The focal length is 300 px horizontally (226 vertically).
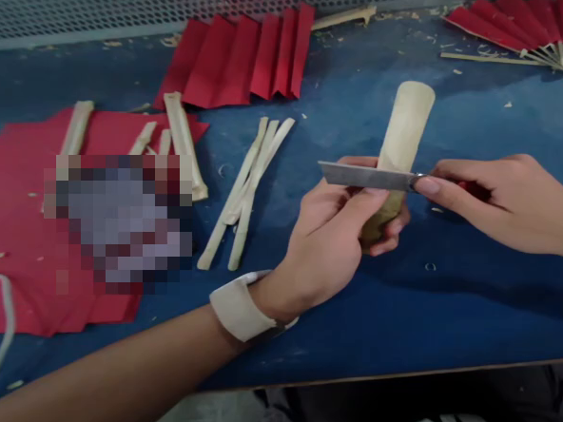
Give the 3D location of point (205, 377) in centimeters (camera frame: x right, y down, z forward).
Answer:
(-4.5, 15.3, 25.2)

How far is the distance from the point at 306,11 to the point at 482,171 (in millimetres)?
414

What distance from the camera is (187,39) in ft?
1.500

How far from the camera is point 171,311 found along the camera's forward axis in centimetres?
32.0

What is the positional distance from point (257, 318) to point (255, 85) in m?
0.352

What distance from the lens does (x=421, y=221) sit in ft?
0.833

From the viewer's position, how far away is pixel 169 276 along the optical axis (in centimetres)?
33.8

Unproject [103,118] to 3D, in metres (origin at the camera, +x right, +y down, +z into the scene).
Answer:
(-0.210, -0.160, 0.466)

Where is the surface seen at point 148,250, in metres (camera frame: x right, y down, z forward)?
(-0.113, 0.046, 0.345)

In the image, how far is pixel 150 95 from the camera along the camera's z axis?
1.511 ft

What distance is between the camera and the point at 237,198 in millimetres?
336

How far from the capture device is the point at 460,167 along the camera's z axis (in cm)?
17.5

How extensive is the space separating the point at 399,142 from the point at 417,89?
0.139ft

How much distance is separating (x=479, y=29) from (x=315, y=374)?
54.5cm

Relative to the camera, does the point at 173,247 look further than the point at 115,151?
No

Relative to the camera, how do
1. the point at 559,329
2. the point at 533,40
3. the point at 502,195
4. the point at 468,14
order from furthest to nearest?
the point at 468,14 → the point at 533,40 → the point at 559,329 → the point at 502,195

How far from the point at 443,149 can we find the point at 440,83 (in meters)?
0.126

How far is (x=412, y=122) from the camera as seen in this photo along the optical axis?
0.525 ft

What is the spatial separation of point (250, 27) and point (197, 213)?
0.372m

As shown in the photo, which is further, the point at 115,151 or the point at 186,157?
the point at 115,151

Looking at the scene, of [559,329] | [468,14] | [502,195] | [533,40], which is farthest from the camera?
[468,14]

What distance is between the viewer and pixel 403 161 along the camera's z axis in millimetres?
178
